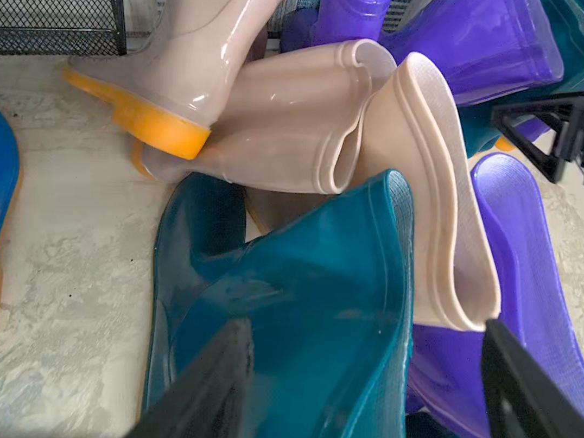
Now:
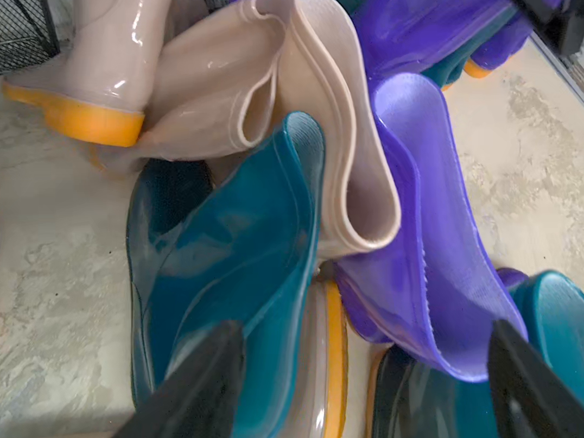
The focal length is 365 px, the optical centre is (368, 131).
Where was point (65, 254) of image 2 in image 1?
[86, 254]
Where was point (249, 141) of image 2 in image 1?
[336, 187]
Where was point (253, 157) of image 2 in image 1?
[335, 204]
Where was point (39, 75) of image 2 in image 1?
[112, 70]
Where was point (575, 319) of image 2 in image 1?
out of view
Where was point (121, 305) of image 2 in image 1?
[134, 319]
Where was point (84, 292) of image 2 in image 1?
[98, 299]
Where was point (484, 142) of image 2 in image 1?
hidden
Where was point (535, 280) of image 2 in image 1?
out of view
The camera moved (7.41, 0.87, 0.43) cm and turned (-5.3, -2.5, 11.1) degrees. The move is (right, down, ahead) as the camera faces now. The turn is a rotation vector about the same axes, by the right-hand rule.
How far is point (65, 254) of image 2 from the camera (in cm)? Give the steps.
In image 1: (86, 254)
Lens distortion: small, but non-square pixels can throw off triangulation
Estimated depth ~ 37.5 cm
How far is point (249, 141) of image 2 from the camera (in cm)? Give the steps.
In image 1: (336, 187)
Lens distortion: small
Without the rotation = (336, 187) rotated by (5.3, 2.5, -11.1) degrees = (360, 156)
Disparity in x = 360 - 249 = 111 px
Pixels from centre = 360 - 368 = -8 px
Depth = (focal length * move right - pixels from centre * move ahead) / disparity = (365 * 7.41 - (-8) * 0.43) / 111 = (2704.65 - (-3.44)) / 111 = 2708.09 / 111 = 24.4 cm
